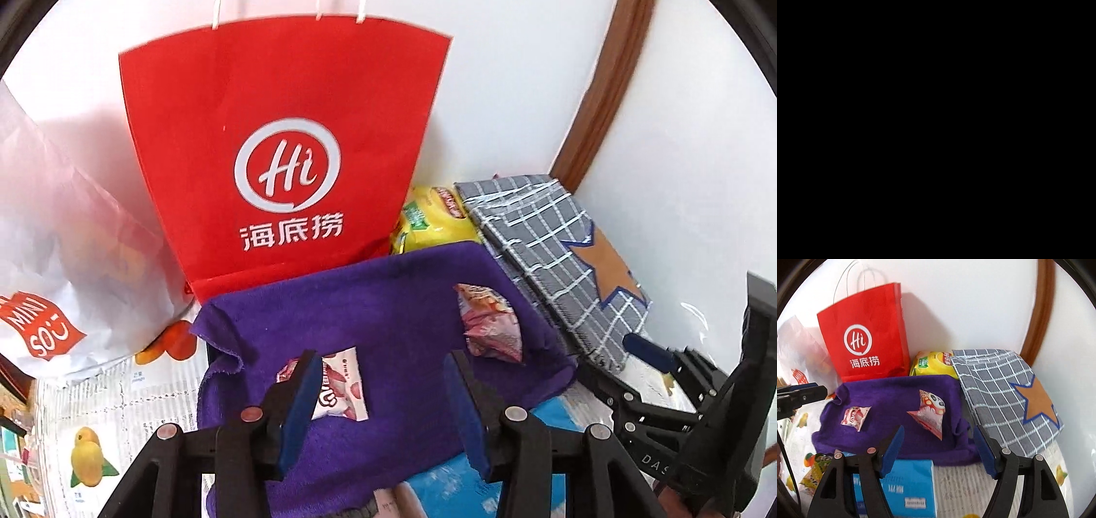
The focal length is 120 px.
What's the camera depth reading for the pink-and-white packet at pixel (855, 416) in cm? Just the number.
22.9
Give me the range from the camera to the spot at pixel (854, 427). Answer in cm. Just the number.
22.4
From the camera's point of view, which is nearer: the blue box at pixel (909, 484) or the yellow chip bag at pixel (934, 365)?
blue box
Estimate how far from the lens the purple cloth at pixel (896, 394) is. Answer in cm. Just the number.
30.6
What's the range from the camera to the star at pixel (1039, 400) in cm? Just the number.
25.5
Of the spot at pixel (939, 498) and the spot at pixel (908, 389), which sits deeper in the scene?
spot at pixel (908, 389)
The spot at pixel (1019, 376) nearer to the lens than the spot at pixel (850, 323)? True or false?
false
